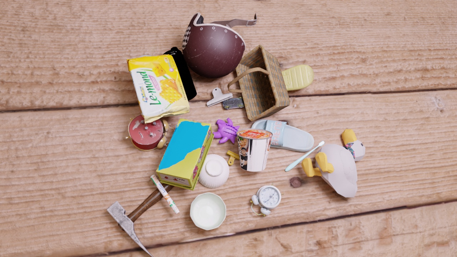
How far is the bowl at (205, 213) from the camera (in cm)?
106.1
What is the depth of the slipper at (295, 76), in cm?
127.8
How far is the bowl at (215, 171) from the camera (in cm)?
111.2
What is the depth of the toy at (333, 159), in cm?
116.5
